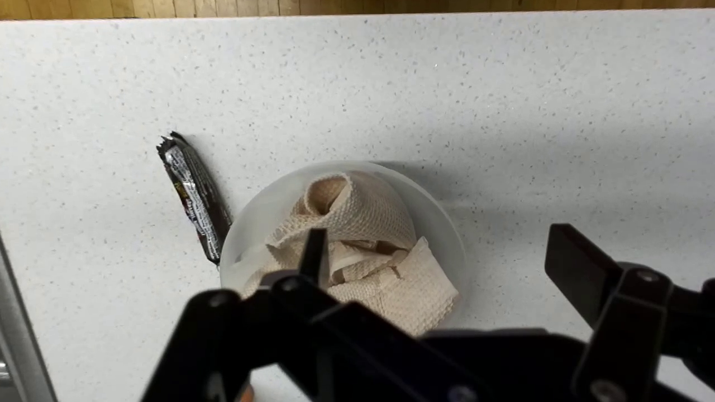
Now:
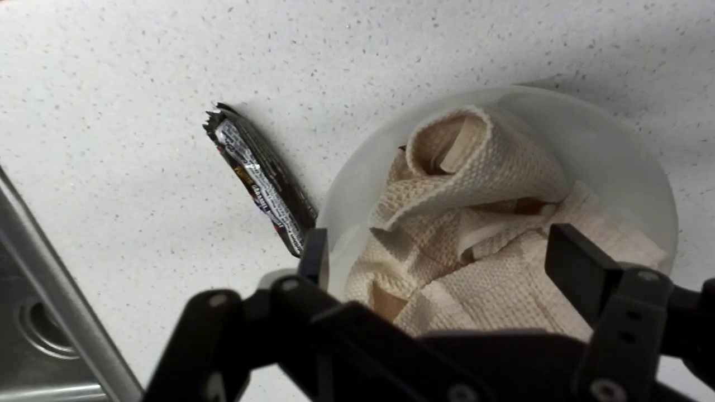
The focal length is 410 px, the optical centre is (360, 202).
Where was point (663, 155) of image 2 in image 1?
[490, 229]
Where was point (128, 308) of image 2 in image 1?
[51, 286]
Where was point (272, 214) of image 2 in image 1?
[197, 223]
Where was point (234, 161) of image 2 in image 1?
[175, 178]
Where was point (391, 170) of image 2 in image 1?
[295, 205]
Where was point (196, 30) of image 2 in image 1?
[167, 76]
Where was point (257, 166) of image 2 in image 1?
[193, 185]
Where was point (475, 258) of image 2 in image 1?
[345, 280]
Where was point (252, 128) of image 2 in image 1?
[195, 155]
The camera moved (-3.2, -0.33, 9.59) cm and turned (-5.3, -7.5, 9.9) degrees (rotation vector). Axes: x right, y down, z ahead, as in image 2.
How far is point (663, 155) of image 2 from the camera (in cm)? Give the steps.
Same point in image 1: (490, 229)
Lens distortion: small
Corrected for the turn = (490, 229) rotated by (5.3, 7.5, -9.9) degrees = (551, 163)
Shift in x = 551 − 663 = -112 px
Pixels from centre = 551 − 360 = 191 px
Depth = (focal length × move right − pixels from centre × move ahead) ÷ shift = (410 × (-3.2) − 191 × 9.59) ÷ (-112) = (-1312 − 1831.69) ÷ (-112) = -3143.69 ÷ (-112) = 28.1 cm
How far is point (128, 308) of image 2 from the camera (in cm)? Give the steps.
Same point in image 1: (51, 286)
Lens distortion: small
Corrected for the turn = (51, 286) rotated by (5.3, 7.5, -9.9) degrees = (146, 284)
Shift in y = 284 − 308 = -24 px
Pixels from centre = 284 − 202 = 82 px
Depth = (focal length × move down − pixels from centre × move ahead) ÷ shift = (410 × (-0.33) − 82 × 9.59) ÷ (-24) = (-135.3 − 786.38) ÷ (-24) = -921.68 ÷ (-24) = 38.4 cm
